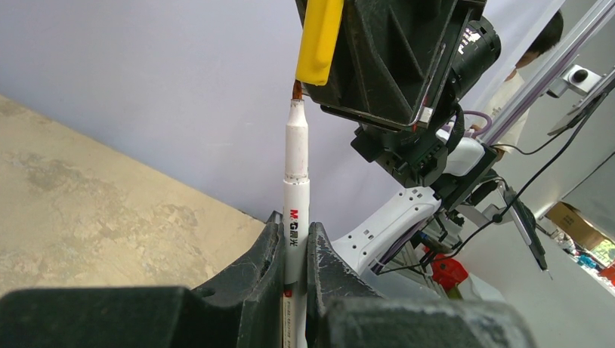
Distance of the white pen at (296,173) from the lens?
116 millimetres from the camera.
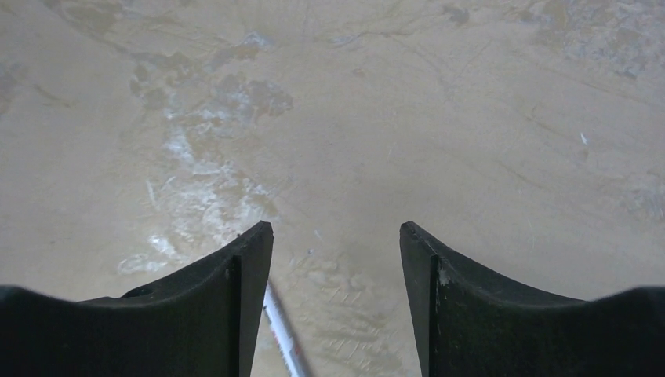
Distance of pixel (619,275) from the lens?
228 millimetres from the camera.
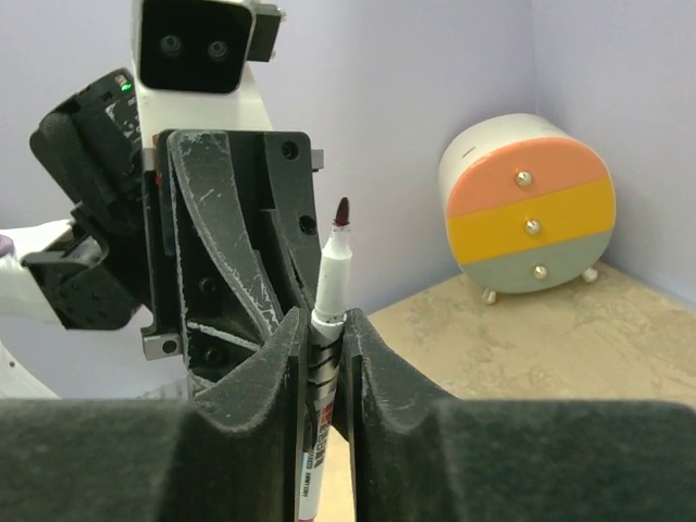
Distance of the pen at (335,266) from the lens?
122 millimetres from the camera.
